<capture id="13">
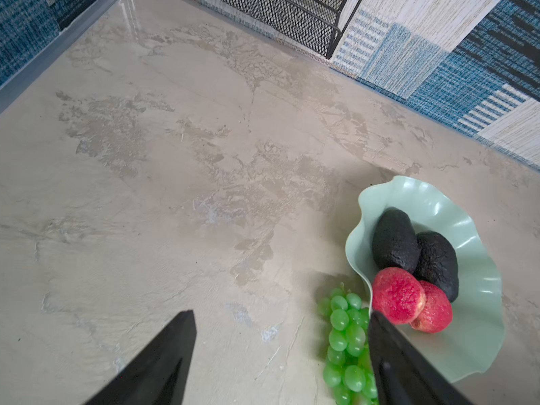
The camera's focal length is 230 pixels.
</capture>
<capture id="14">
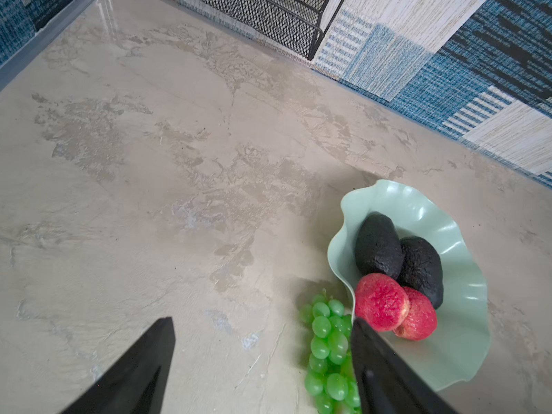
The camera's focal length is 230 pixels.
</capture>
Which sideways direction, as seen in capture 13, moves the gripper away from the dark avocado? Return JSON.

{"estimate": "left"}

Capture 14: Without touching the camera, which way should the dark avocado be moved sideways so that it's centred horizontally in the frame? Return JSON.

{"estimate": "left"}

